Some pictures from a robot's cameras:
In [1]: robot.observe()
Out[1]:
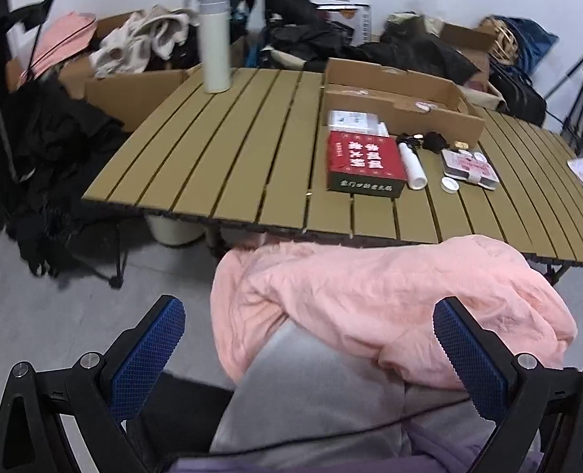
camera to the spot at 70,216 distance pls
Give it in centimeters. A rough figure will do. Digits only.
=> 60
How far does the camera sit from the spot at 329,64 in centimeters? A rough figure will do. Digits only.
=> 57
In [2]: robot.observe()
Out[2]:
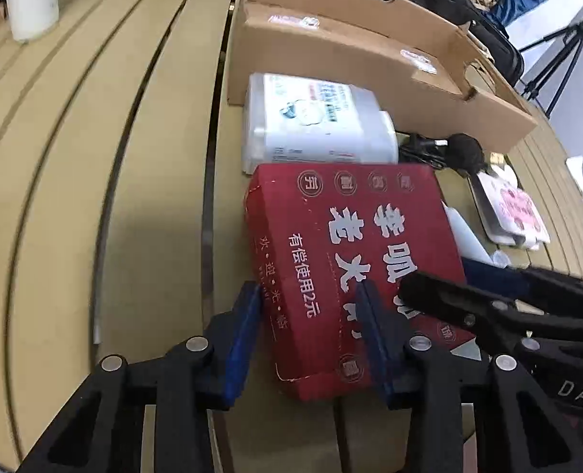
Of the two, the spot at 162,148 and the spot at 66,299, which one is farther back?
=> spot at 162,148
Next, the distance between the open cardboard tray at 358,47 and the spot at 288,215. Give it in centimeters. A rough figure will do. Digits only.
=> 12
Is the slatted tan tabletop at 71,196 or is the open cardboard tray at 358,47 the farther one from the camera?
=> open cardboard tray
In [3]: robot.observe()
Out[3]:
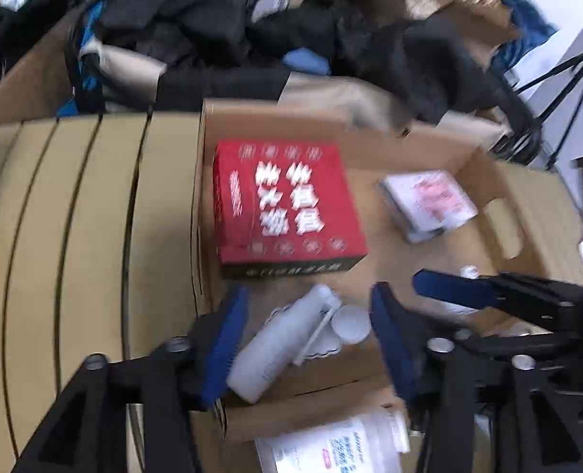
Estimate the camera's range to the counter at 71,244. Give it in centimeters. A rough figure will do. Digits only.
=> 19
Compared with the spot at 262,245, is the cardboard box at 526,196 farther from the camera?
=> Yes.
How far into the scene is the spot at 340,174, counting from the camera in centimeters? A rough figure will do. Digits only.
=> 24
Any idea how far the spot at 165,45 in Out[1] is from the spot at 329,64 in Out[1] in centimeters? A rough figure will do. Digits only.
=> 48
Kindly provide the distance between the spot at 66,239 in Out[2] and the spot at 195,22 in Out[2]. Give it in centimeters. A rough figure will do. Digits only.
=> 24
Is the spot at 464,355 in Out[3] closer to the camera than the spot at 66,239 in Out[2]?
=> Yes.
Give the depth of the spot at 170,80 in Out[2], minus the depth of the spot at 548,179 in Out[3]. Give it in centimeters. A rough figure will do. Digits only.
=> -29
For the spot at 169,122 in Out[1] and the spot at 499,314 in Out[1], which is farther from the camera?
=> spot at 169,122 in Out[1]
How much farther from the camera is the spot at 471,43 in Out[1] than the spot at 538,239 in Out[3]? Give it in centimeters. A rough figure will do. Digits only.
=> 30
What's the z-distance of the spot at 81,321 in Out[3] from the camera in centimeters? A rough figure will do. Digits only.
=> 17
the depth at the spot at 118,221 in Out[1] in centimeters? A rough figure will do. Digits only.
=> 74
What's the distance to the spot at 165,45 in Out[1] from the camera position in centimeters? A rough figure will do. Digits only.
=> 65
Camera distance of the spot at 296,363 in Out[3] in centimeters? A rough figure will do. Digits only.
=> 19
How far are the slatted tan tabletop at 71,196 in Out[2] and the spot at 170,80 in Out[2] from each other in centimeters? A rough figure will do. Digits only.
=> 12
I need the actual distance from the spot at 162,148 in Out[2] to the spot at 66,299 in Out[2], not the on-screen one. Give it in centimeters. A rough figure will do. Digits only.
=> 11
